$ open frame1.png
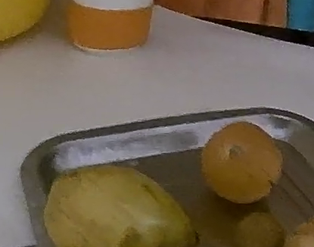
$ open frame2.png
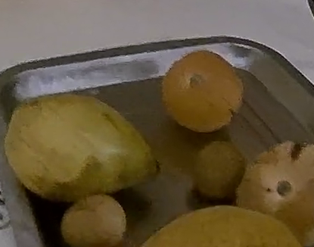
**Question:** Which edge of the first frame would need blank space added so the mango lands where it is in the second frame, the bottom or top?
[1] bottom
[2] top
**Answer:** 1

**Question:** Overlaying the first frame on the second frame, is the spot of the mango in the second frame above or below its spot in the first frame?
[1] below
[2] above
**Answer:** 2

